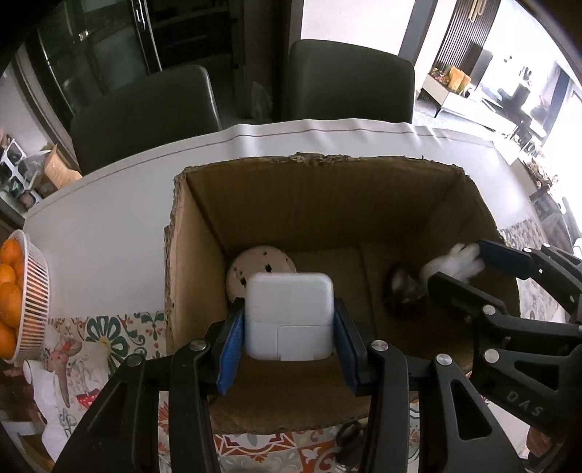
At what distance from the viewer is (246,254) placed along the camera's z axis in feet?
0.710

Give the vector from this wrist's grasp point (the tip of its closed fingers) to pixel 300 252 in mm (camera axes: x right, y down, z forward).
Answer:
(14, -29, 125)

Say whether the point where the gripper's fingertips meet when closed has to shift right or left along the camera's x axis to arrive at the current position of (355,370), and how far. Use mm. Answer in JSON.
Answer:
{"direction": "right", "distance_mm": 24}

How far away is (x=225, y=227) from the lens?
0.606ft

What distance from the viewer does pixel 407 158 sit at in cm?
14.2

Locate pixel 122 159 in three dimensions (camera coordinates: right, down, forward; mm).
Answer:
(-360, -192, 360)

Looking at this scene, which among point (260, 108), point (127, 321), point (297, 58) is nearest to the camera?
point (127, 321)

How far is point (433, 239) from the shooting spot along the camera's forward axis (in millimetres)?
207

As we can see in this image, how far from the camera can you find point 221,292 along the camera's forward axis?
7.59 inches

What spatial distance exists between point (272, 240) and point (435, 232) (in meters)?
0.174

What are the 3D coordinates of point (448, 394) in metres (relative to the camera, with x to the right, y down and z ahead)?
(0.050, 0.046, 0.045)

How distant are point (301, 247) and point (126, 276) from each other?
0.784 ft

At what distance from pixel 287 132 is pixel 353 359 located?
37.5cm

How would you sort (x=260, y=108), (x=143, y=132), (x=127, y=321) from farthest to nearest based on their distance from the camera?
(x=260, y=108) → (x=143, y=132) → (x=127, y=321)

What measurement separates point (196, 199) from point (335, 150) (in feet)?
0.916

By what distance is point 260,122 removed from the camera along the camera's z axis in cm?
141.7

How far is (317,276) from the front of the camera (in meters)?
0.104

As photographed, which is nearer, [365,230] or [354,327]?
[354,327]

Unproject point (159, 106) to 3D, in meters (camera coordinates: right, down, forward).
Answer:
(-0.248, -0.272, 0.313)

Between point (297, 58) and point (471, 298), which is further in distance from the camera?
point (297, 58)

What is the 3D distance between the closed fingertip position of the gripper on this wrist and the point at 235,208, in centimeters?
8.3

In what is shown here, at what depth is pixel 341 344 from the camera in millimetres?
87

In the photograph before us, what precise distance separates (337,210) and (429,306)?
16.9 centimetres

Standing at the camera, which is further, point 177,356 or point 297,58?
point 297,58

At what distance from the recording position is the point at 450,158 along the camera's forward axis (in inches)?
14.77

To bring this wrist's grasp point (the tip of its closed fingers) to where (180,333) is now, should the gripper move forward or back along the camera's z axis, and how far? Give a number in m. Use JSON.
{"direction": "back", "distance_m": 0.035}
